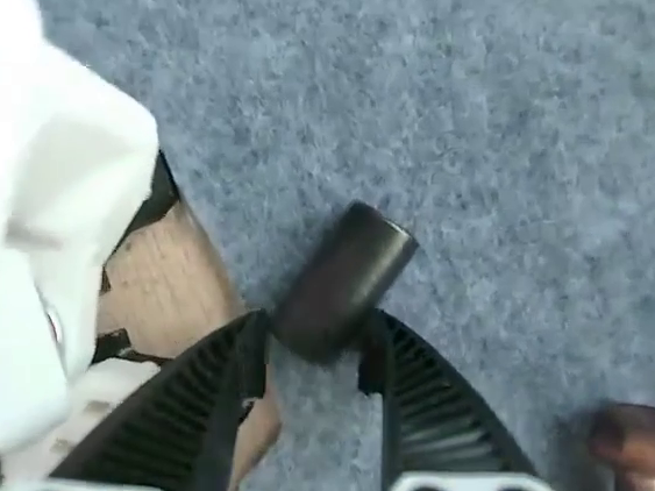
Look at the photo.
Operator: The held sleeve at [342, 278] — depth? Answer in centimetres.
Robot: about 12.3 cm
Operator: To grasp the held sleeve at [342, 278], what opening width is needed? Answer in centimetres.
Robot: about 1.9 cm
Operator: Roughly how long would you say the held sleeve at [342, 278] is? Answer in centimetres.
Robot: about 3.8 cm
